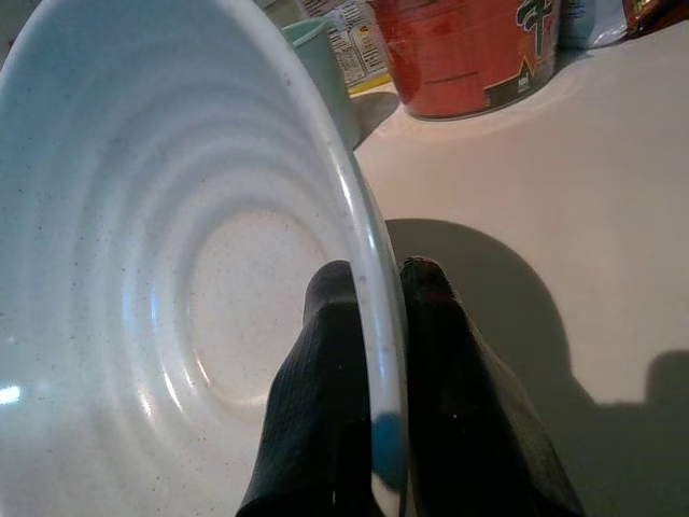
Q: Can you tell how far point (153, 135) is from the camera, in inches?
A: 5.3 in
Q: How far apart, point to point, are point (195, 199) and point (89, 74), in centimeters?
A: 4.6 cm
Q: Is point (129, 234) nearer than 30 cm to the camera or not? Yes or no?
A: yes
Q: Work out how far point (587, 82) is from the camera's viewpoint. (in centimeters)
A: 24.9 cm
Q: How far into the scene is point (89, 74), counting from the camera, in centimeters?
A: 11.8 cm
